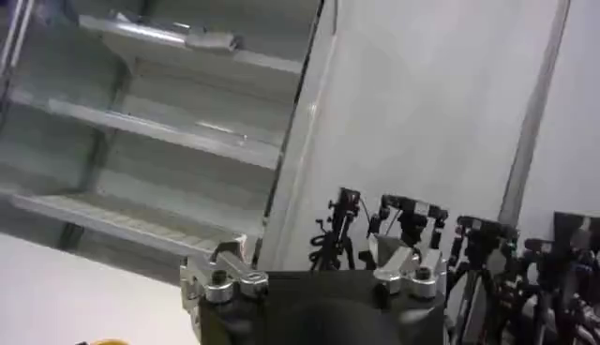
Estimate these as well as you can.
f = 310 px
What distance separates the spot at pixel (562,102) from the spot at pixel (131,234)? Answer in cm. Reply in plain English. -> Taking depth into account, the spot at pixel (562,102) and the spot at pixel (131,234) are 200 centimetres apart.
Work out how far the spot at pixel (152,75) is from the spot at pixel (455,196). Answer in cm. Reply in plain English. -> As the crow flies, the spot at pixel (152,75) to the spot at pixel (455,196) is 161 centimetres.
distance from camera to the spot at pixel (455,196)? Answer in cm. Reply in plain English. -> Along the camera's viewing axis, the spot at pixel (455,196) is 156 centimetres out.
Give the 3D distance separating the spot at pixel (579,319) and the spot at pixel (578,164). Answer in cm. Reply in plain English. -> A straight line from the spot at pixel (579,319) to the spot at pixel (578,164) would be 83 centimetres long.
